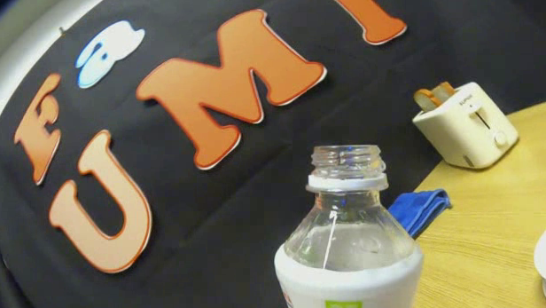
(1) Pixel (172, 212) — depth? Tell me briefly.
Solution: Approximately 613 millimeters.
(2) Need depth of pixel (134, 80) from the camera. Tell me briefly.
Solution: Depth: 672 millimeters.
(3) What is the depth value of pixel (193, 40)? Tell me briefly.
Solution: Roughly 691 millimeters.
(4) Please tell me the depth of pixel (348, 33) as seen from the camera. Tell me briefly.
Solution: Looks like 719 millimeters.
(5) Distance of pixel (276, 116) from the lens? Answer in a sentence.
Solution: It's about 663 millimeters away.
